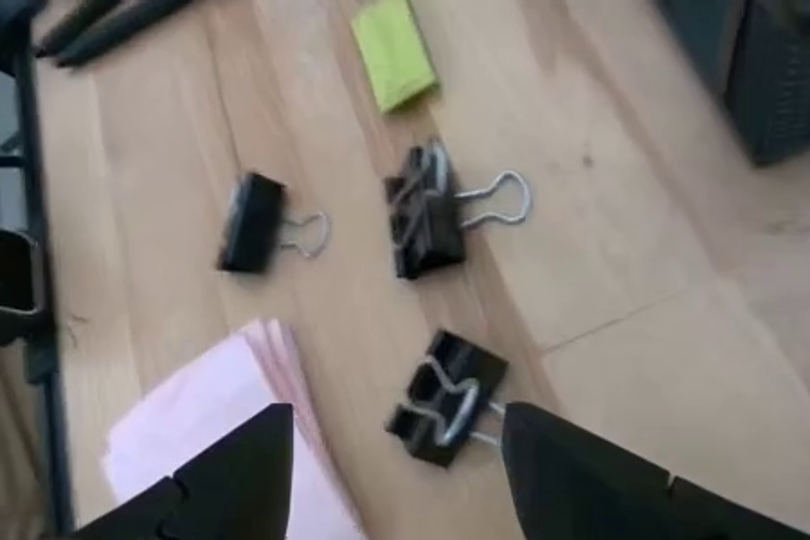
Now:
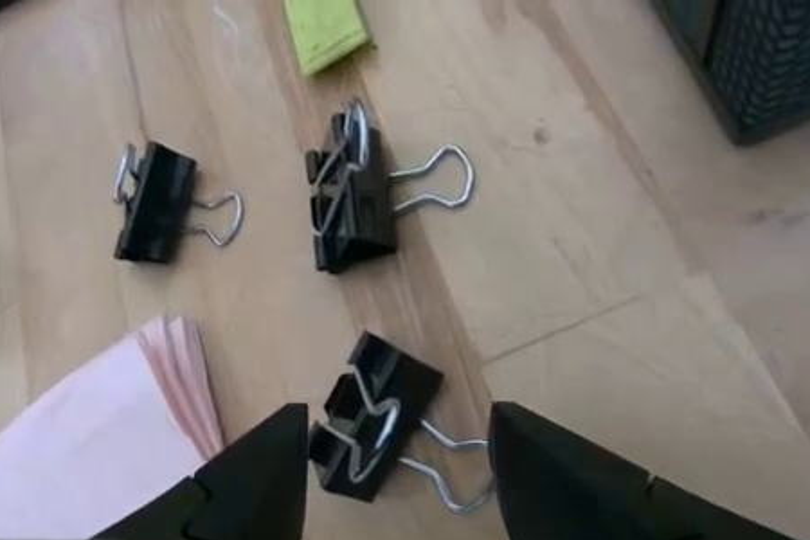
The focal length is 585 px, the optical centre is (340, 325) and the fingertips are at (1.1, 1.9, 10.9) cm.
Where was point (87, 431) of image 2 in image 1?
[201, 415]
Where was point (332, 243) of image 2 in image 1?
[410, 255]
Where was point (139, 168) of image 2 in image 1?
[241, 195]
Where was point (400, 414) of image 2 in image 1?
[478, 392]
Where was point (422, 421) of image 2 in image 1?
[490, 403]
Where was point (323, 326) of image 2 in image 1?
[402, 324]
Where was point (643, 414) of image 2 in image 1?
[678, 395]
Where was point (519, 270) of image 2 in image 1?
[570, 275]
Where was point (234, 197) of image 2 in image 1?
[321, 215]
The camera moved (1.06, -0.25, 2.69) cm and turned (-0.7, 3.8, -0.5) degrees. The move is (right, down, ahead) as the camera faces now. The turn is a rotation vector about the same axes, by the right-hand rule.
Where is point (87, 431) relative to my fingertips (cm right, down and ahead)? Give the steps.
In image 1: (201, 415)
Lens distortion: small
With the camera's turn undone = (201, 415) rotated by (0.7, -3.8, 0.5) degrees = (159, 408)
Parallax in x = 159 - 87 = 72 px
Pixels from centre = 159 - 340 = -181 px
Depth = (focal length · move right - pixels from centre · move ahead) / parallax = (585 · 1.06 - (-181) · 2.69) / 72 = (620.1 - (-486.89)) / 72 = 1106.99 / 72 = 15.4 cm
Right of the camera = (x - centre x) · depth / focal length = (87 - 340) · 15.4 / 585 = -6.7 cm
Down from the camera = (y - centre y) · depth / focal length = (431 - 325) · 15.4 / 585 = 2.8 cm
Offset = (right, down, depth) - fingertips = (-6.7, 2.8, 15.4) - (1.1, 1.9, 10.9) = (-7.8, 0.9, 4.5) cm
Between the fingers? no
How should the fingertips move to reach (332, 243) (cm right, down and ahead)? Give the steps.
In image 1: (410, 255)
Lens distortion: small
With the camera's turn undone = (410, 255) rotated by (0.7, -3.8, 0.5) degrees = (372, 249)
Parallax in x = 372 - 332 = 40 px
Pixels from centre = 372 - 340 = 32 px
Depth = (focal length · move right - pixels from centre · move ahead) / parallax = (585 · 1.06 - 32 · 2.69) / 40 = (620.1 - 86.08) / 40 = 534.02 / 40 = 13.4 cm
Right of the camera = (x - centre x) · depth / focal length = (332 - 340) · 13.4 / 585 = -0.2 cm
Down from the camera = (y - centre y) · depth / focal length = (243 - 325) · 13.4 / 585 = -1.9 cm
Offset = (right, down, depth) - fingertips = (-0.2, -1.9, 13.4) - (1.1, 1.9, 10.9) = (-1.3, -3.8, 2.5) cm
Between the fingers? no
